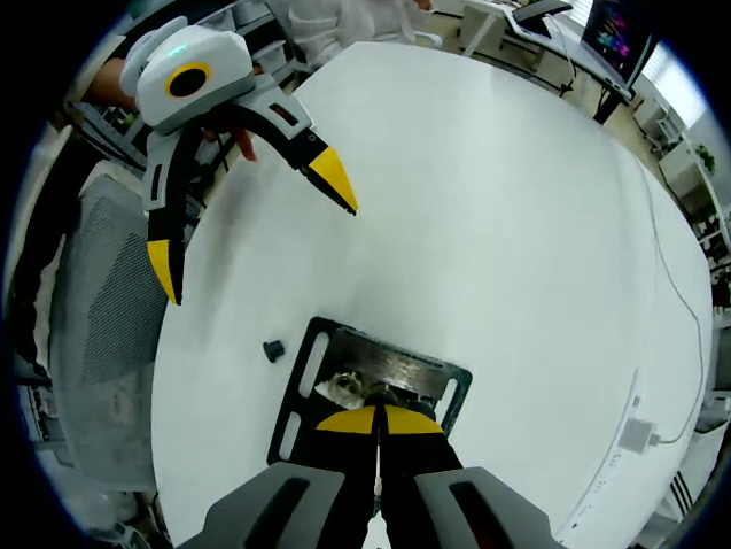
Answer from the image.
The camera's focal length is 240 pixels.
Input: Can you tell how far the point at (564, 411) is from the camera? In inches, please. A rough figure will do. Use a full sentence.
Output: From where the picture was taken, the point at (564, 411) is about 6 inches away.
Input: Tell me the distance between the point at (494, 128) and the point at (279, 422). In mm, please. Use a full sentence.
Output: As the crow flies, the point at (494, 128) to the point at (279, 422) is 388 millimetres.
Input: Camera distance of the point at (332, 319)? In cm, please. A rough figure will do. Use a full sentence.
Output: The point at (332, 319) has a depth from the camera of 19 centimetres.
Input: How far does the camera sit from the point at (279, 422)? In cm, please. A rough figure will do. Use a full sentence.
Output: From where the picture was taken, the point at (279, 422) is about 17 centimetres away.
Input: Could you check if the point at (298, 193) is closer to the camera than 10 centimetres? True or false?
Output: False
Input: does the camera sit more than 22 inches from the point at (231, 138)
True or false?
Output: True
